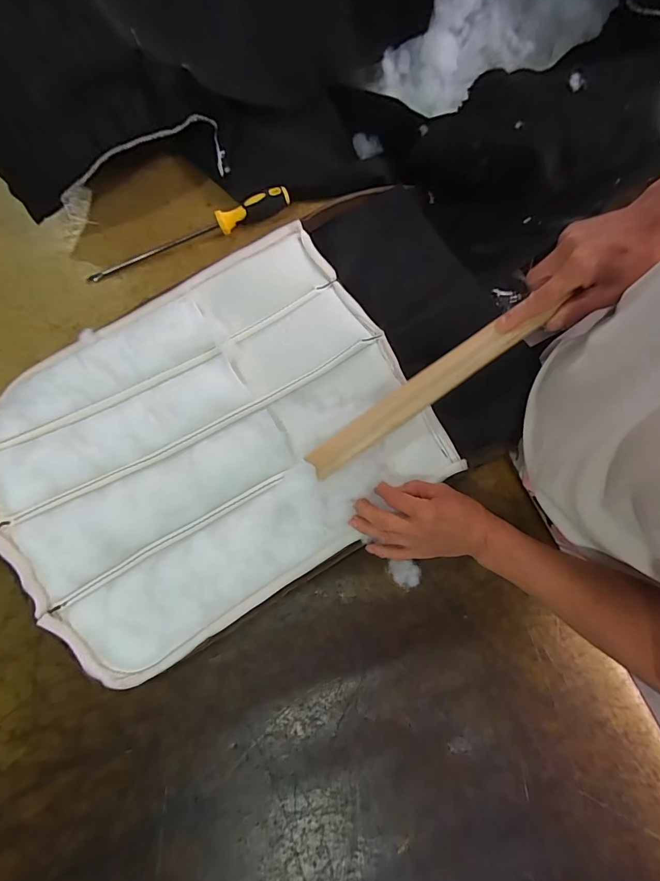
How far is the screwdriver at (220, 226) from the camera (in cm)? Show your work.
Opposite edges: (90, 283), (288, 192)
Physical size across the view ≈ 30.0 cm
Apparent size = √((288 − 90)² + (283 − 192)²) = 218 px
Focal length ≈ 410 px
Depth = focal length × physical size ÷ apparent size = 410 × 30.0 ÷ 218 = 56.4 cm
